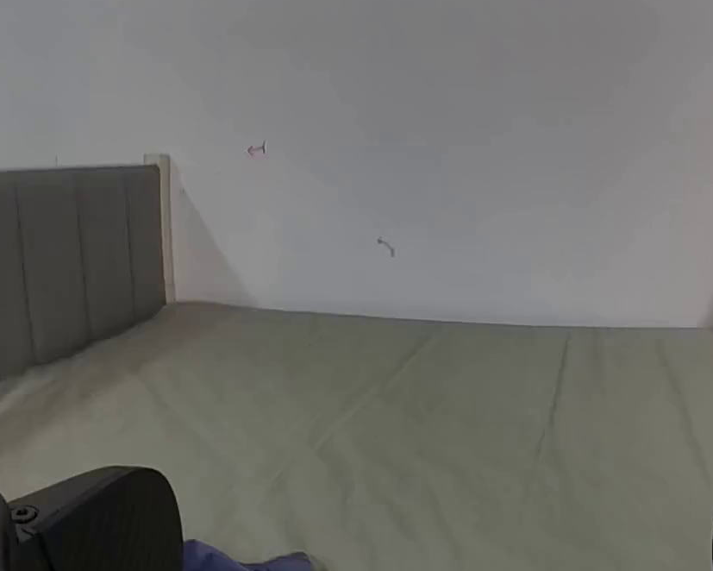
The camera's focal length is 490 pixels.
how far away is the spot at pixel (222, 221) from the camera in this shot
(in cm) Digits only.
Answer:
124.2
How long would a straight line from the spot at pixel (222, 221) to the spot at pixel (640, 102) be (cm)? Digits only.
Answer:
106.9
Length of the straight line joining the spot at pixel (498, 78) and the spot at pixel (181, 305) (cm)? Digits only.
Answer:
96.0
